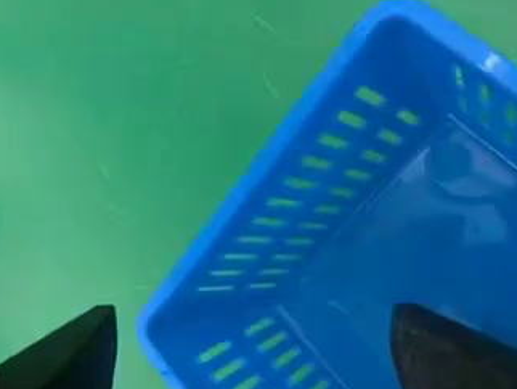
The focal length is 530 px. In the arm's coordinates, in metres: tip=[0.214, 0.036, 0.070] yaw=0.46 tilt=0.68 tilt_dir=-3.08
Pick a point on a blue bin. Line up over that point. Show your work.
Blue bin: pixel (440, 193)
Where the gripper would land: (375, 273)
Error right in the picture ~ 0.018 m
Error up in the picture ~ 0.027 m
Picture right, in the arm's axes = (cos(yaw), sin(yaw)) = (cos(0.46), sin(0.46)) = (0.896, 0.444)
Picture up, in the arm's axes = (-sin(yaw), cos(yaw)) = (-0.444, 0.896)
Move = error right * picture right + error up * picture up = 0.018 * (0.896, 0.444) + 0.027 * (-0.444, 0.896) = (0.004, 0.032) m
Goal = tip + move = (0.214, 0.036) + (0.004, 0.032) = (0.218, 0.068) m
Distance to move = sqrt(0.004**2 + 0.032**2) = 0.032 m
Lined up before moving (within 0.02 m)? 0.032 >= 0.02, so no
